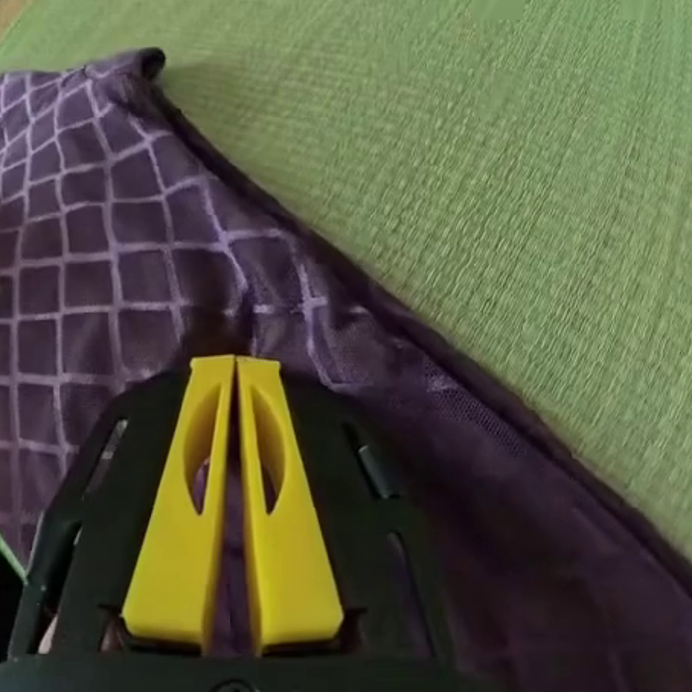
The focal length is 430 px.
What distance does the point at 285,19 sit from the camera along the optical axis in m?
0.416

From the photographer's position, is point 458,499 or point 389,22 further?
point 389,22

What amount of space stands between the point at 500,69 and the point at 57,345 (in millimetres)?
475

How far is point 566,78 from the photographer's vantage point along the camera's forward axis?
1.125 feet

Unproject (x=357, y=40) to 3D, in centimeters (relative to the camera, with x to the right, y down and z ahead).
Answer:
(2.9, -31.5, 38.8)

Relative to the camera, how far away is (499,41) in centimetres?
36.3

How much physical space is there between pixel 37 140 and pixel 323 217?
1.153ft

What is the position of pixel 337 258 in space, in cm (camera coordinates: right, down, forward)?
(-0.5, -6.1, 29.6)

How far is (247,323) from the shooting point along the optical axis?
290 millimetres

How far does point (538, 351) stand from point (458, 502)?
11.6cm

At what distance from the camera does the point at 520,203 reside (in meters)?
0.315

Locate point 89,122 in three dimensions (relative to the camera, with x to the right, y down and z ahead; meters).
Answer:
(-0.254, -0.243, 0.359)

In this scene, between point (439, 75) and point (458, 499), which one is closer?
point (458, 499)

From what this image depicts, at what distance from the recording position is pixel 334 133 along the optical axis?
35.6cm

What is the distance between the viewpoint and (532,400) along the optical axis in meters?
0.277

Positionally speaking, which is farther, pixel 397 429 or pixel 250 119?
pixel 250 119

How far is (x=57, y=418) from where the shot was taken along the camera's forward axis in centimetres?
28.5

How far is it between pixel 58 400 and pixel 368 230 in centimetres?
28.3

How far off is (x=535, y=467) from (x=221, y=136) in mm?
382

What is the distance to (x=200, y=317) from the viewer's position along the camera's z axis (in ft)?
0.948

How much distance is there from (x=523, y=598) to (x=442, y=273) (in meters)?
0.221
